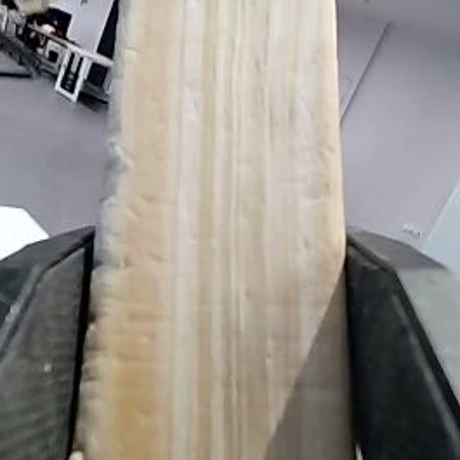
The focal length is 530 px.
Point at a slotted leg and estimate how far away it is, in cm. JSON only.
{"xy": [224, 92], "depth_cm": 9.3}
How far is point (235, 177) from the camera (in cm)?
8.8
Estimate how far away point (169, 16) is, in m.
0.10
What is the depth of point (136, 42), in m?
0.09
